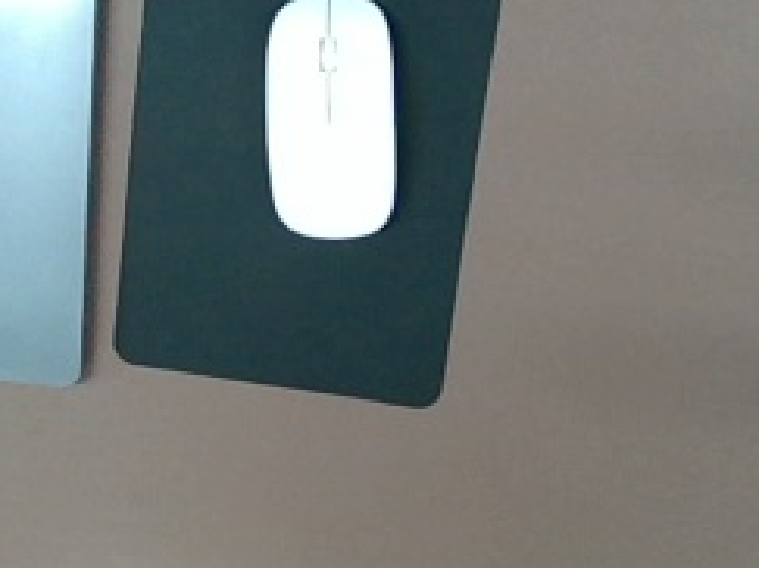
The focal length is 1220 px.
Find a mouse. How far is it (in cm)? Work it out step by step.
Location: (332, 60)
Edges: (267, 117), (395, 117)
Apparent size = 395 - 267 = 128 px
True size ≈ 5.8 cm
Depth = focal length * true size / apparent size = 1220 * 5.8 / 128 = 55.3 cm
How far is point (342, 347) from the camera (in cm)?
59.6
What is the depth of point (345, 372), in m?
0.598
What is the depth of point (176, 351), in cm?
60.1
